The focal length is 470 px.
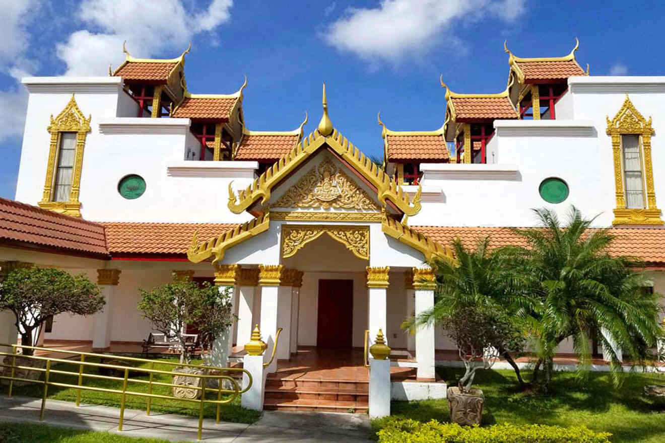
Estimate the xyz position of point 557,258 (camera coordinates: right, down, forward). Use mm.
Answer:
(4355, 715, 9016)

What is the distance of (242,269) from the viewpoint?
10.8m

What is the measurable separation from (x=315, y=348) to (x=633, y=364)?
803 centimetres

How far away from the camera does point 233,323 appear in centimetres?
913

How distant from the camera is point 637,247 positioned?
12.1m

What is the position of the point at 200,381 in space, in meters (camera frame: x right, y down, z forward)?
(-2.36, 2.85, 8.31)

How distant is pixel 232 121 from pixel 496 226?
9.94m

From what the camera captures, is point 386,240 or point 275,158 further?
point 275,158

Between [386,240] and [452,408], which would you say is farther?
[386,240]

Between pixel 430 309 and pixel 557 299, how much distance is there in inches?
90.4

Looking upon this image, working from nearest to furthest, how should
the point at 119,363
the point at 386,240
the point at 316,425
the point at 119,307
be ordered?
1. the point at 316,425
2. the point at 386,240
3. the point at 119,363
4. the point at 119,307

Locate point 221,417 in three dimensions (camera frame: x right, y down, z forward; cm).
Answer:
(-177, 314, 748)

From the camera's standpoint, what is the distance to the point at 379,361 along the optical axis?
797 centimetres

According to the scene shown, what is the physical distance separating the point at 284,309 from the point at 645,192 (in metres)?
11.0

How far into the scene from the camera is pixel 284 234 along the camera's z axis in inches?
372

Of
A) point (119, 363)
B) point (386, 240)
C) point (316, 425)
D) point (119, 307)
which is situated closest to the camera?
point (316, 425)

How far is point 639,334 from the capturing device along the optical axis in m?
8.30

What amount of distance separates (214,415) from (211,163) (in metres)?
8.69

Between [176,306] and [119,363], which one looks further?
[119,363]

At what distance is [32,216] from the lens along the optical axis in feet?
34.4

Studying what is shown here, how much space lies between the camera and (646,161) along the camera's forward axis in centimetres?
1374

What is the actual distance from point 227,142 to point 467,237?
1012 centimetres

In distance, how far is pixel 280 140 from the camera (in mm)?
16734
